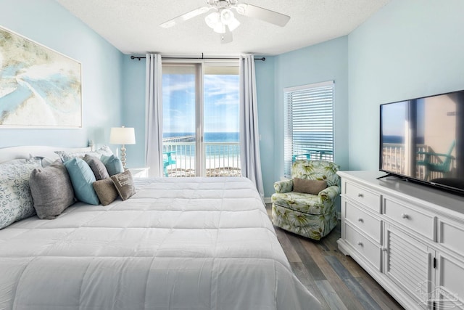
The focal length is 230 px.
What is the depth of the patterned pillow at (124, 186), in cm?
208.4
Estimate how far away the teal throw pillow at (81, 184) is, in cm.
187.4
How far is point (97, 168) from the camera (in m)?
2.098
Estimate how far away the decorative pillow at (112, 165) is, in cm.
233.8
